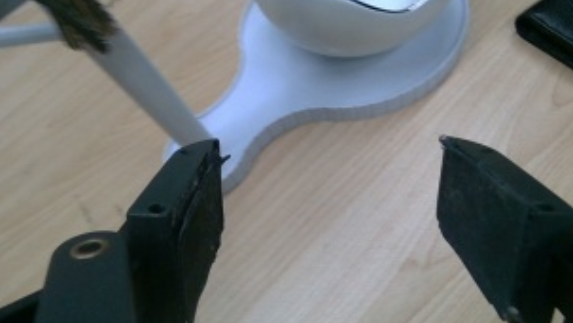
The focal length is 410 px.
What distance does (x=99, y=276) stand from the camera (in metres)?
0.063

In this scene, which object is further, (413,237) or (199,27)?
(199,27)

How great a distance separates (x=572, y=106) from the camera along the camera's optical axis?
0.796 ft

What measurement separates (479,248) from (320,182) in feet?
0.567

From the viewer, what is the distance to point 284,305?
229mm

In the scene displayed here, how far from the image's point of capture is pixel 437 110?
26.1cm

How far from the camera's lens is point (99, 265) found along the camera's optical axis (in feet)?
0.213

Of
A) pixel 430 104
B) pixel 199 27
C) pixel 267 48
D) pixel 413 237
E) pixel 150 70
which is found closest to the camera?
pixel 150 70

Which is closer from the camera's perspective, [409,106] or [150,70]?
[150,70]

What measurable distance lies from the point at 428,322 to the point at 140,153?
21.8 cm

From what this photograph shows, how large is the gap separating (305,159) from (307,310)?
0.303 ft

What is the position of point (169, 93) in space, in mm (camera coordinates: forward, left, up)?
(214, 62, 36)

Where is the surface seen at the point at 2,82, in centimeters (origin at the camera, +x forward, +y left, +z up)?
(37.2, 26.2, 7.3)

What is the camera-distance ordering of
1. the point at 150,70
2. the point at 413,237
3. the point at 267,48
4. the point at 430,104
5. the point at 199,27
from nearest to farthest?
the point at 150,70
the point at 413,237
the point at 430,104
the point at 267,48
the point at 199,27

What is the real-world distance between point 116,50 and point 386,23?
13.7 centimetres

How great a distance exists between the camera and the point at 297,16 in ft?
0.735

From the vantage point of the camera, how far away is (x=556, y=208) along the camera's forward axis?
0.070 metres

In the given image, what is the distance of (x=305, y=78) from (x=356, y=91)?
0.038 m

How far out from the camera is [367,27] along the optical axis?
0.718 ft

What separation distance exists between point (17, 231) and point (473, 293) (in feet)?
0.982

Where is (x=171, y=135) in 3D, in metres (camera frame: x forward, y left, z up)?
(0.238, 0.067, 0.016)

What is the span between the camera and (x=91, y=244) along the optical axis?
2.78 inches

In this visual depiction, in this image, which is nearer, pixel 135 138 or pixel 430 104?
pixel 430 104
